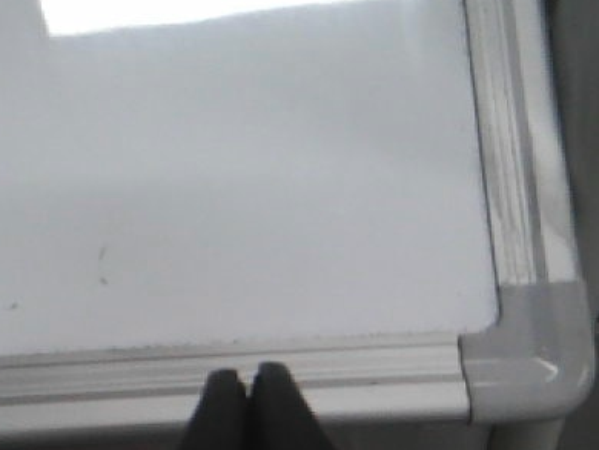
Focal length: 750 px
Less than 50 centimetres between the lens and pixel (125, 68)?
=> Yep.
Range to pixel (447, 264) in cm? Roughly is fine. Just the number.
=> 18
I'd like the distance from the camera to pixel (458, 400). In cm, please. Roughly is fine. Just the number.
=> 17
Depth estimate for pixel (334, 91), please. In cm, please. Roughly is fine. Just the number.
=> 19
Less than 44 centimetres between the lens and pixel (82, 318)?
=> Yep.
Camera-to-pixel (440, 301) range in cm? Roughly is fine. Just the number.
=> 18
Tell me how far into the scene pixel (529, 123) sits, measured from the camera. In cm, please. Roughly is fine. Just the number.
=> 19
